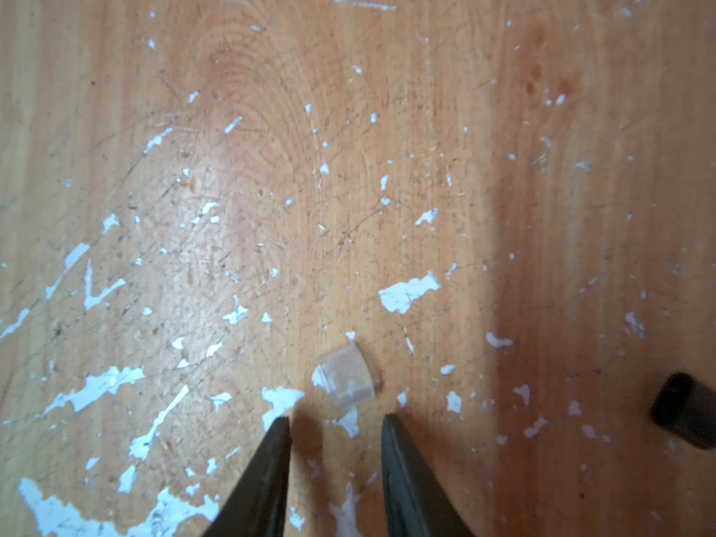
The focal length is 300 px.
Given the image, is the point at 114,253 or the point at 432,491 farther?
the point at 114,253

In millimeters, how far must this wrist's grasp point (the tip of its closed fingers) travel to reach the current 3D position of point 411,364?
31

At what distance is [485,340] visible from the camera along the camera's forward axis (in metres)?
0.11

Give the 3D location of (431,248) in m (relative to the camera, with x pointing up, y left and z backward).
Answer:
(0.007, -0.025, -0.105)

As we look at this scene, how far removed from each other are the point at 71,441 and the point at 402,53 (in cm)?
17.2

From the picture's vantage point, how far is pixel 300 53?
103mm

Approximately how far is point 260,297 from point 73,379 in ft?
0.24

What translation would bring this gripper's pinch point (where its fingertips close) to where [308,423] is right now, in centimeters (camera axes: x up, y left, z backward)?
(-0.1, 1.1, -0.7)

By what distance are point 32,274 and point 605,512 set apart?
0.693ft

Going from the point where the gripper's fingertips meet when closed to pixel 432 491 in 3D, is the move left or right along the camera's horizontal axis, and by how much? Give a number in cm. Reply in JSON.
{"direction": "right", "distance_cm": 2.2}

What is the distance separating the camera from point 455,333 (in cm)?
10.5

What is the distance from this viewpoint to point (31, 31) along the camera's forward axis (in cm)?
9.9

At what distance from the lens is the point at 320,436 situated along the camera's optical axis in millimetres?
103

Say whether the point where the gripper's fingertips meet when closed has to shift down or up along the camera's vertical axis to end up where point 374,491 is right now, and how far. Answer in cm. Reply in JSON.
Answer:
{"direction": "down", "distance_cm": 2.2}

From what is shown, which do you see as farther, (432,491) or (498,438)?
(498,438)

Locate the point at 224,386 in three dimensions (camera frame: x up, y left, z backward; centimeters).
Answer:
(-3.8, 4.7, -10.2)

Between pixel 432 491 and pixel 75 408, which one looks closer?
pixel 432 491

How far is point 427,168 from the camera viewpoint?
4.12 inches

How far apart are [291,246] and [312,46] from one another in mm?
66

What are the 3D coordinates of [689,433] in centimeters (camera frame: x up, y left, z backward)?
(-4.7, -10.0, -10.0)

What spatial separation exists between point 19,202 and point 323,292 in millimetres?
114

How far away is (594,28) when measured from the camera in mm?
107

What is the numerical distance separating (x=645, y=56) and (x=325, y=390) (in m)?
0.15

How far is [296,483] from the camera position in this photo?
0.339ft

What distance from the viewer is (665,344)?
10.8cm
